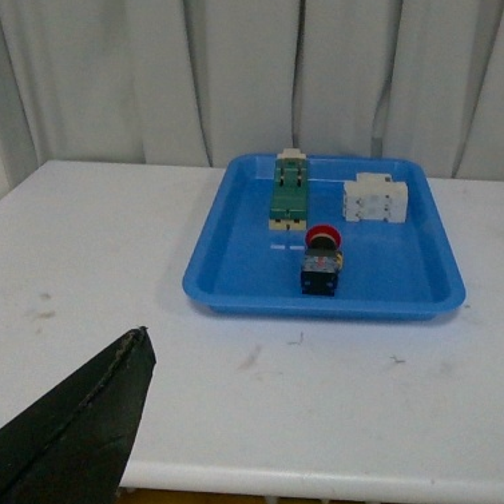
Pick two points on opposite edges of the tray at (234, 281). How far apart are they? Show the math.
Real size: about 25.6 cm
Edges: (203, 229), (449, 241)
Size in the image = sqrt((449 - 203)^2 + (241 - 229)^2) = 246 px
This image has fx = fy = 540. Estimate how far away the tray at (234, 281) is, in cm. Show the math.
Distance = focal length * real size / size in the image = 540 * 25.6 / 246 = 56.2 cm
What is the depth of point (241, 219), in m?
0.633
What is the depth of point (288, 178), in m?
0.654
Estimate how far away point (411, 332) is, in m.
0.481
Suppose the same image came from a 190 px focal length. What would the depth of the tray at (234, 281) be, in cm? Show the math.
Distance = focal length * real size / size in the image = 190 * 25.6 / 246 = 19.8 cm
